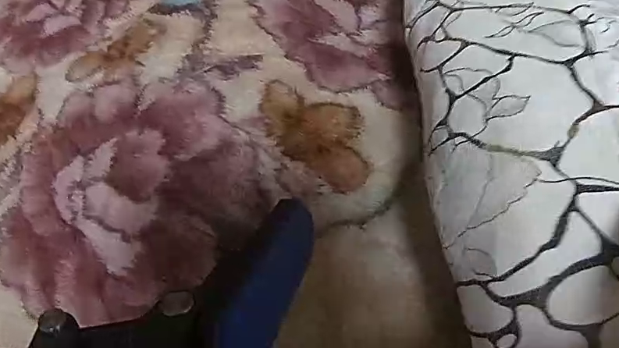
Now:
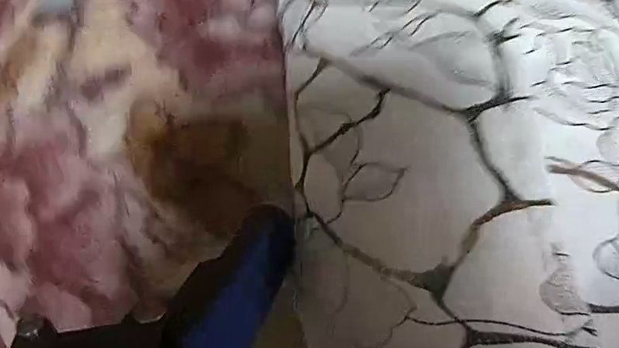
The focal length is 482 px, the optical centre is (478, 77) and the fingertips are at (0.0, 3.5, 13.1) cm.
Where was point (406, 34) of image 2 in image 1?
[523, 25]
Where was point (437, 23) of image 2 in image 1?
[543, 17]
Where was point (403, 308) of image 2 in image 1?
[532, 174]
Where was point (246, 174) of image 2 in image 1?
[362, 148]
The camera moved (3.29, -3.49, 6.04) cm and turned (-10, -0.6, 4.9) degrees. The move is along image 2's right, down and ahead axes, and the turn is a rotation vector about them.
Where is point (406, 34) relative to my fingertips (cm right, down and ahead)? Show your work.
Match in image 1: (523, 25)
Lens distortion: small
With the camera's turn undone = (523, 25) rotated by (10, 0.6, -4.9) degrees = (521, -67)
Shift in x = 521 - 406 = 115 px
Pixels from centre = 521 - 478 = 43 px
Depth = (focal length * move right - pixels from centre * move ahead) / shift = (482 * 3.29 - 43 * 6.04) / 115 = (1585.78 - 259.72) / 115 = 1326.06 / 115 = 11.5 cm
Right of the camera = (x - centre x) * depth / focal length = (406 - 478) * 11.5 / 482 = -1.7 cm
Down from the camera = (y - centre y) * depth / focal length = (34 - 77) * 11.5 / 482 = -1.0 cm
From the fingertips = (right, down, depth) - fingertips = (-1.7, -1.0, 11.5) - (0.0, 3.5, 13.1) = (-1.7, -4.5, -1.6) cm
Between the fingers? no
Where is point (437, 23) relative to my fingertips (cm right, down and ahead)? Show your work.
Match in image 1: (543, 17)
Lens distortion: small
With the camera's turn undone = (543, 17) rotated by (10, 0.6, -4.9) degrees = (542, -77)
Shift in x = 542 - 437 = 105 px
Pixels from centre = 542 - 478 = 64 px
Depth = (focal length * move right - pixels from centre * move ahead) / shift = (482 * 3.29 - 64 * 6.04) / 105 = (1585.78 - 386.56) / 105 = 1199.22 / 105 = 11.4 cm
Right of the camera = (x - centre x) * depth / focal length = (437 - 478) * 11.4 / 482 = -1.0 cm
Down from the camera = (y - centre y) * depth / focal length = (23 - 77) * 11.4 / 482 = -1.3 cm
From the fingertips = (right, down, depth) - fingertips = (-1.0, -1.3, 11.4) - (0.0, 3.5, 13.1) = (-1.0, -4.8, -1.7) cm
Between the fingers? no
